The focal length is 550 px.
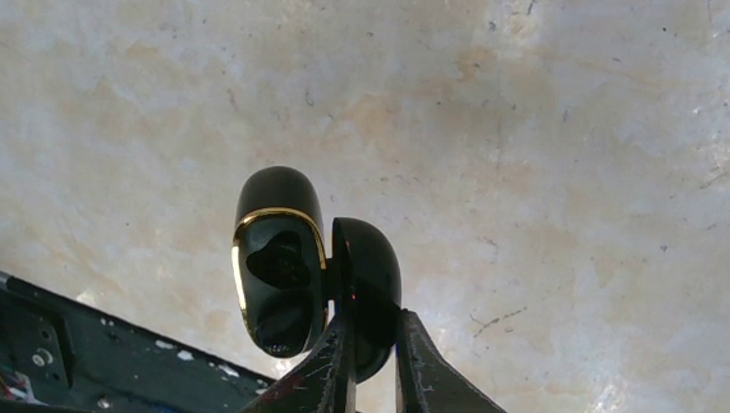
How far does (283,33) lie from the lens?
23.6 centimetres

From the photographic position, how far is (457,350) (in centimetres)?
27.1

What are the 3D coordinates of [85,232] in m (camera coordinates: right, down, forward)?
(-0.168, 0.016, 0.340)

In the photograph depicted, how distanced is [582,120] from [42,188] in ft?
0.991

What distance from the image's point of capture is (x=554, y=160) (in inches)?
8.44

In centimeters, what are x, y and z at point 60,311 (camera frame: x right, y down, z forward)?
(-20.7, 7.2, 38.2)

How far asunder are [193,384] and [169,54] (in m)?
0.214

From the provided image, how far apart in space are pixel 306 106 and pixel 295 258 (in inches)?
4.83

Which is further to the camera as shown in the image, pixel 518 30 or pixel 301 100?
pixel 301 100

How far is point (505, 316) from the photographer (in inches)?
9.96

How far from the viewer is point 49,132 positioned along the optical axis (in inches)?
12.34

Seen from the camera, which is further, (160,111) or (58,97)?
(58,97)

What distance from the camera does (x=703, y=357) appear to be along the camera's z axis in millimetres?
224

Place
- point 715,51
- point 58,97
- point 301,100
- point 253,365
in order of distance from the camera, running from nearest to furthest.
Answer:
point 715,51 → point 301,100 → point 58,97 → point 253,365

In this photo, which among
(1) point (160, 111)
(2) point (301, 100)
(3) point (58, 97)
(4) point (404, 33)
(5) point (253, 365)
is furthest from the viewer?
(5) point (253, 365)

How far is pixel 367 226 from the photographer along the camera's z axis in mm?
134

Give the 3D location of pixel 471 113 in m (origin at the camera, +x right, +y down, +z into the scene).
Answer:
(0.042, -0.037, 0.219)

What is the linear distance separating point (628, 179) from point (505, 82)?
60 millimetres

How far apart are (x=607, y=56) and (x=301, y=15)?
0.391ft

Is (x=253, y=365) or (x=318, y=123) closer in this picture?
(x=318, y=123)

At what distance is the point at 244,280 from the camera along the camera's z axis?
0.462 ft

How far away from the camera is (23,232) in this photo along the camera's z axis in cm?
36.2

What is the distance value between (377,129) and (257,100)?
0.058 meters
